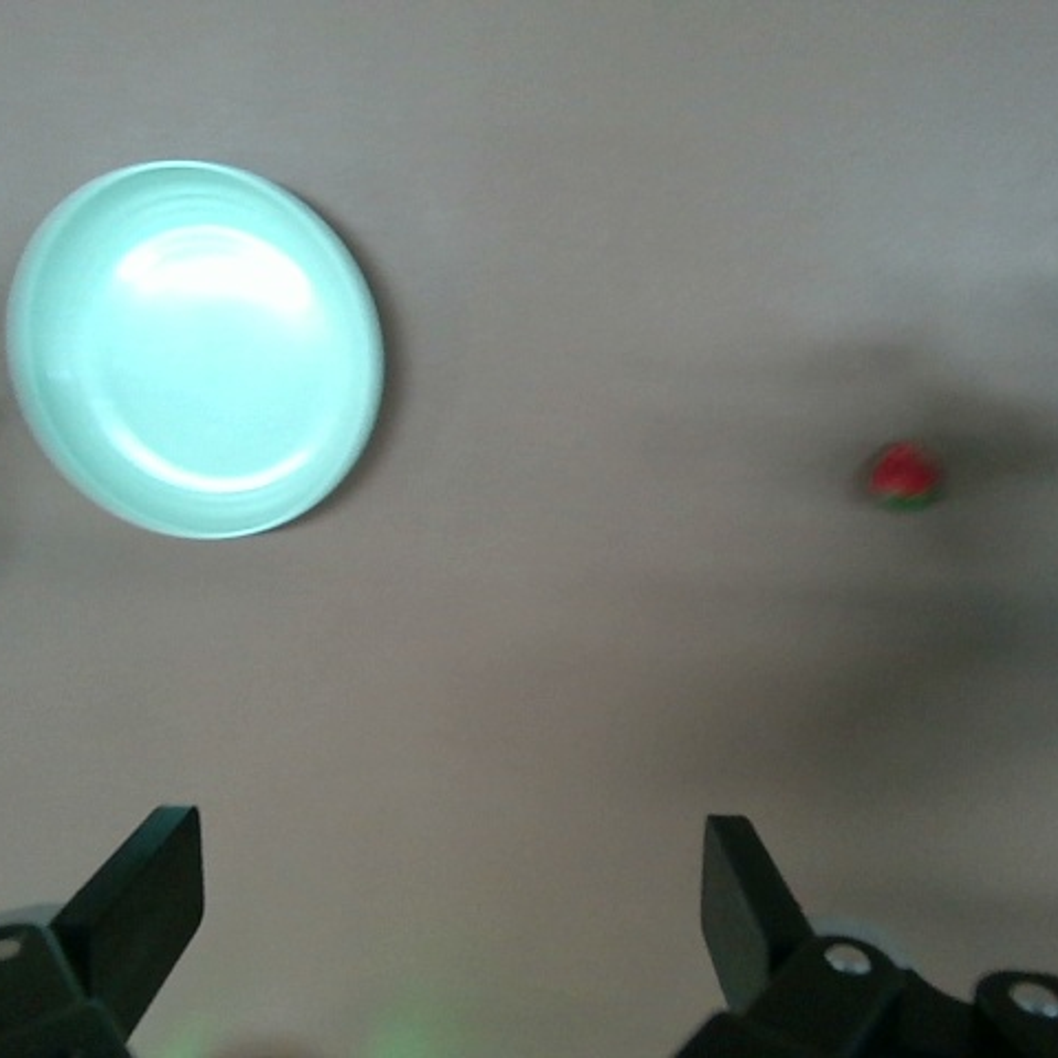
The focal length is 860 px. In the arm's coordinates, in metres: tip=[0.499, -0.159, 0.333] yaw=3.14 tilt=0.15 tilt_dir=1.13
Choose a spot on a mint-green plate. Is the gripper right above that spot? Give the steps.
Mint-green plate: pixel (195, 342)
Spot straight below the gripper: (527, 515)
Error right in the picture ~ -0.182 m
Error up in the picture ~ 0.100 m
Picture right, in the arm's axes = (cos(yaw), sin(yaw)) = (cos(3.14), sin(3.14)) = (-1.000, 0.002)
Picture up, in the arm's axes = (-sin(yaw), cos(yaw)) = (-0.002, -1.000)
Move = error right * picture right + error up * picture up = -0.182 * (-1.000, 0.002) + 0.100 * (-0.002, -1.000) = (0.182, -0.100) m
New position = tip + move = (0.499, -0.159) + (0.182, -0.100) = (0.681, -0.259) m
Distance to move = sqrt(0.182**2 + (-0.100)**2) = 0.208 m
Lined up (within 0.02 m)? 0.208 >= 0.02, so no
